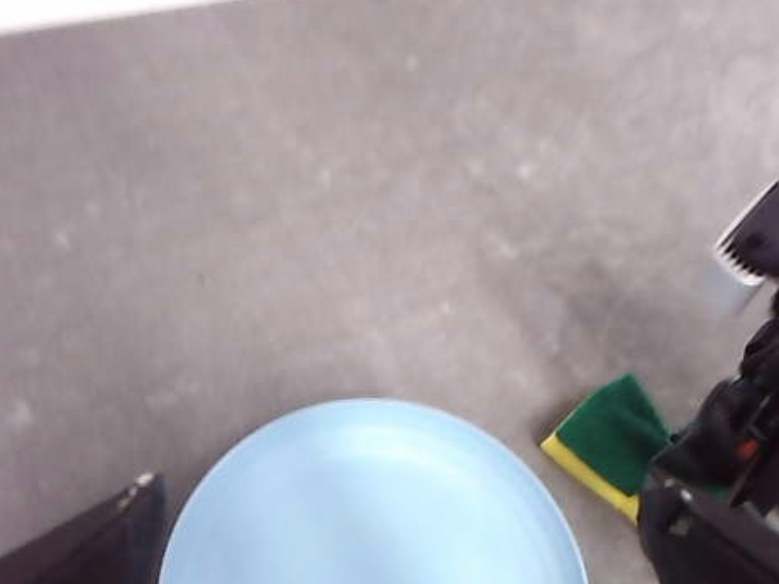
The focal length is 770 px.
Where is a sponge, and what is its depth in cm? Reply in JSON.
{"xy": [612, 435], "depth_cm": 42.7}
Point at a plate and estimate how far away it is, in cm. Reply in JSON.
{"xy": [375, 579], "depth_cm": 38.2}
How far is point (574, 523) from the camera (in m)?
0.426
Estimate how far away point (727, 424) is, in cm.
36.2
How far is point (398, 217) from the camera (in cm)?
55.4
